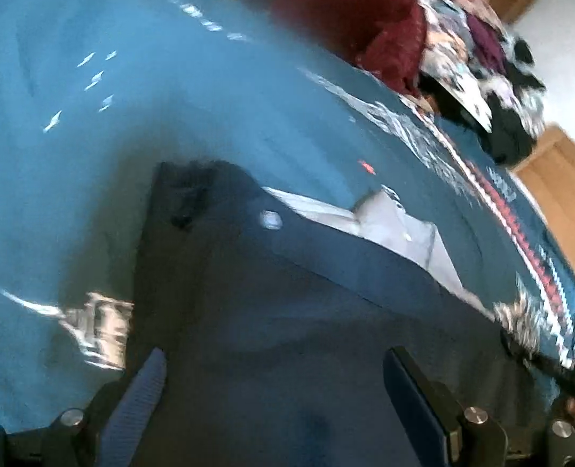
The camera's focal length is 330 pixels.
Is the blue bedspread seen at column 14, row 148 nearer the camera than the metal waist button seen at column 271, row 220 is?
Yes.
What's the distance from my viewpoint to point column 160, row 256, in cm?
Estimated at 16.7 centimetres.
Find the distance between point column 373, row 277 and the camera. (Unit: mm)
261 millimetres.
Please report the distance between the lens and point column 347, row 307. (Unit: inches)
Point column 347, row 307 sits about 8.8 inches away.
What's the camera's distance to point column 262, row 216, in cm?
Point column 262, row 216 sits about 23.3 centimetres away.
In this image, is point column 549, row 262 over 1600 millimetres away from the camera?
No.
